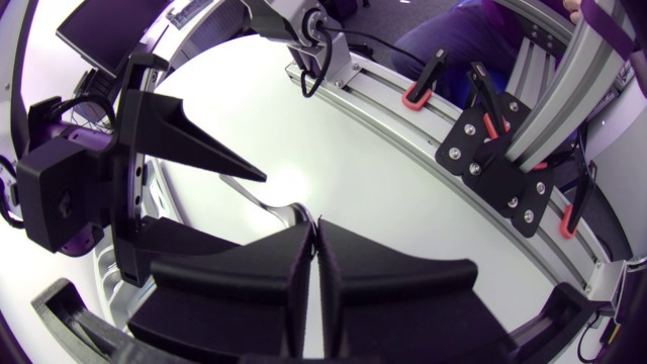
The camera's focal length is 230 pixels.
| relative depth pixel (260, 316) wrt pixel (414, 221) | -21.7 cm |
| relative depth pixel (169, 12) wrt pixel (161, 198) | 51.0 cm |
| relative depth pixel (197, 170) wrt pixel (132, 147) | 30.2 cm |
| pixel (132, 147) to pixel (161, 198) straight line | 38.4 cm |
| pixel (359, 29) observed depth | 143.1 cm |
